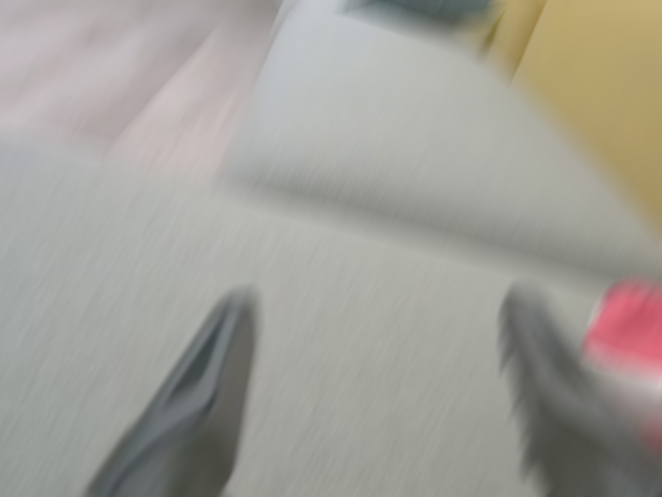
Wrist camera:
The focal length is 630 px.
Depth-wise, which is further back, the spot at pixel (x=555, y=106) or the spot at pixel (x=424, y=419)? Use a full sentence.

Seen from the camera, of the spot at pixel (x=555, y=106) and the spot at pixel (x=424, y=419) the further one is the spot at pixel (x=555, y=106).

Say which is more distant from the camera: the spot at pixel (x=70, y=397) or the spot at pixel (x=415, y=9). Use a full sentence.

Of the spot at pixel (x=70, y=397) and the spot at pixel (x=415, y=9), the one with the larger depth is the spot at pixel (x=415, y=9).

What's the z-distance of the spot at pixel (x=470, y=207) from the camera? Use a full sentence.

Seen from the camera, the spot at pixel (x=470, y=207) lies at a depth of 66.5 centimeters.

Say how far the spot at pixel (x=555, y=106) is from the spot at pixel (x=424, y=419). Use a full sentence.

As the crow flies, the spot at pixel (x=555, y=106) to the spot at pixel (x=424, y=419) is 118.3 centimeters.

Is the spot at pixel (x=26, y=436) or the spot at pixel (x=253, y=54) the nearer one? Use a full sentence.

Of the spot at pixel (x=26, y=436) and the spot at pixel (x=253, y=54), the one in front from the camera's view is the spot at pixel (x=26, y=436).

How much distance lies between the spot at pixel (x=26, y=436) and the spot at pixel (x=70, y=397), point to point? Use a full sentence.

The direct distance between the spot at pixel (x=26, y=436) and the spot at pixel (x=70, y=397) works out to 2.3 centimeters.

